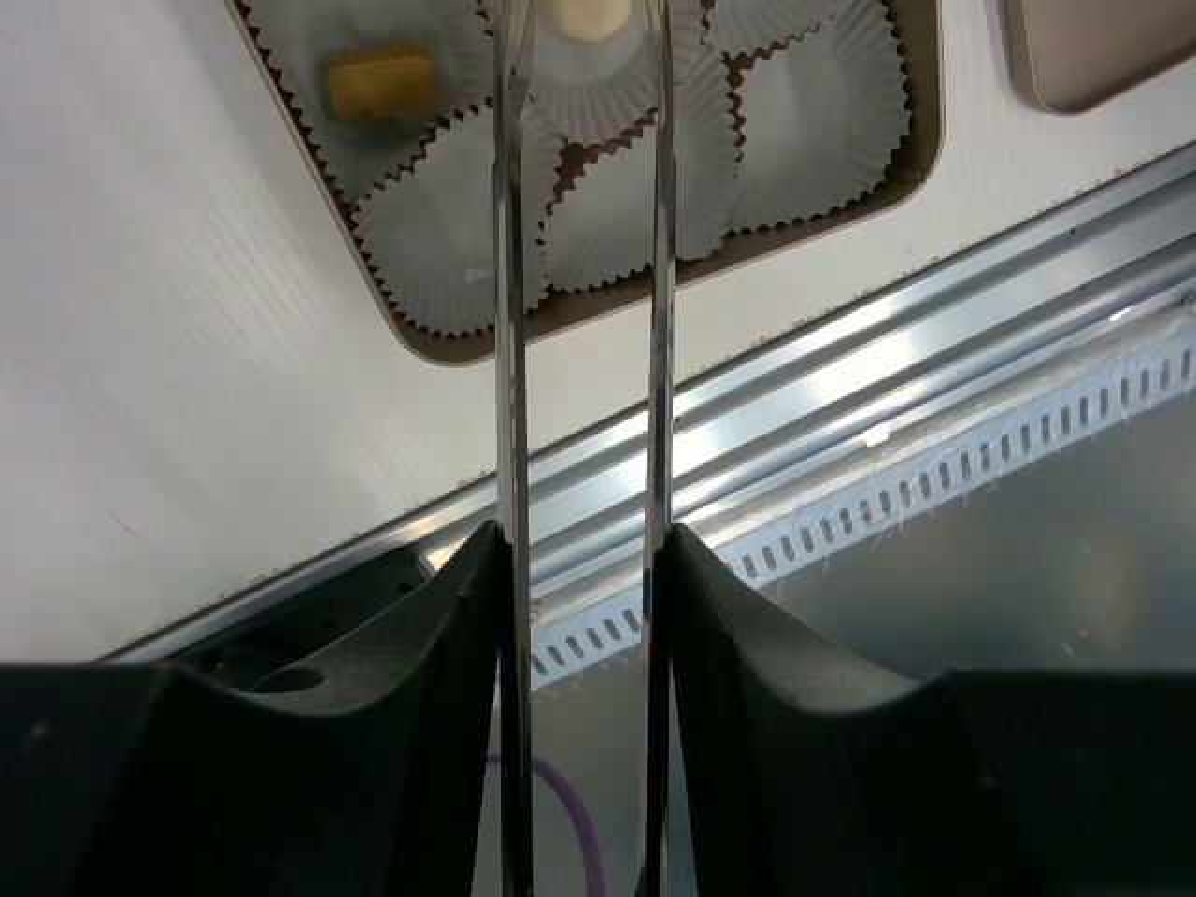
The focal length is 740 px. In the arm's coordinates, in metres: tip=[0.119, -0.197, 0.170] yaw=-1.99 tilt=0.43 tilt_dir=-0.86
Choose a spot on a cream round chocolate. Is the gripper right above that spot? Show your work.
Cream round chocolate: at (587, 28)
Going straight down, the gripper lands at: (518, 339)
Gap right in the image ≈ 0.027 m
Gap up in the image ≈ 0.096 m
Image right, in the arm's axes = (cos(yaw), sin(yaw)) = (cos(-1.99), sin(-1.99)) = (-0.407, -0.913)
Image up, in the arm's axes = (-sin(yaw), cos(yaw)) = (0.913, -0.407)
Move = gap right × image right + gap up × image up = 0.027 × (-0.407, -0.913) + 0.096 × (0.913, -0.407) = (0.077, -0.064) m
New position = tip + move = (0.119, -0.197) + (0.077, -0.064) = (0.196, -0.261) m
Distance to move = √(0.077² + (-0.064)²) = 0.100 m
Lined up (within 0.02 m)? 0.100 ≥ 0.02, so no
